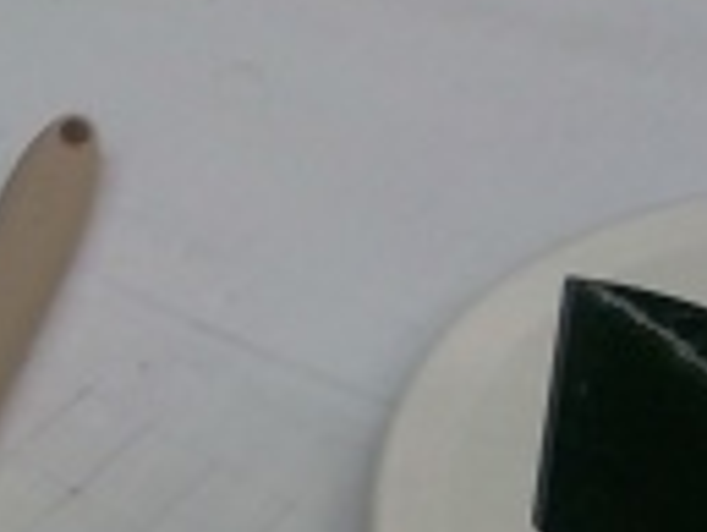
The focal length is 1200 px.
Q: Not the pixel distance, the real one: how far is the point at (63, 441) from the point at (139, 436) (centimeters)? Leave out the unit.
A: 1.7
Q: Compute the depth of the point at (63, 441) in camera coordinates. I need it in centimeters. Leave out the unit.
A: 25.5
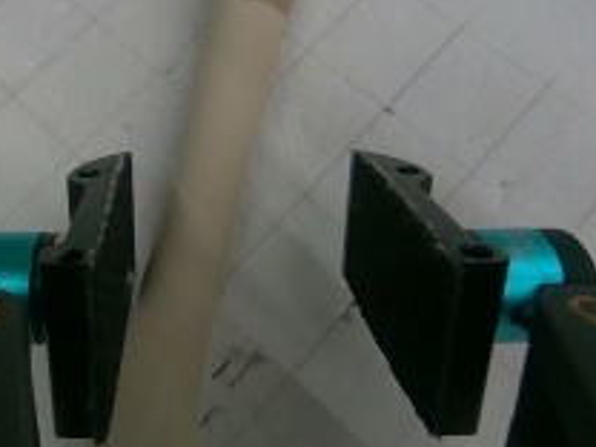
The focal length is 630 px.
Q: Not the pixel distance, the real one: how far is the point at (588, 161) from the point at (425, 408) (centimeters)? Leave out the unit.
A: 6.8
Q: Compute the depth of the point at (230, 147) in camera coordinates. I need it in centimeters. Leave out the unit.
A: 12.0
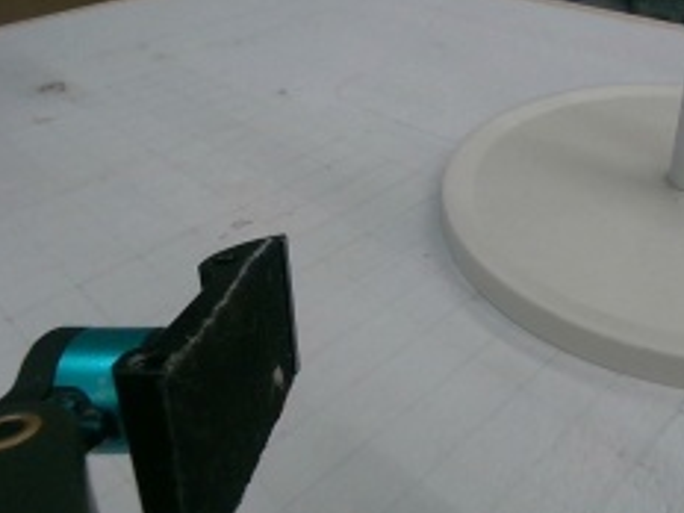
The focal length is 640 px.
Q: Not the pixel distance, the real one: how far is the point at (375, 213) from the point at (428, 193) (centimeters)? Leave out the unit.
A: 2.8
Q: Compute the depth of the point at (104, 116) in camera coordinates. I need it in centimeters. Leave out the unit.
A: 39.9
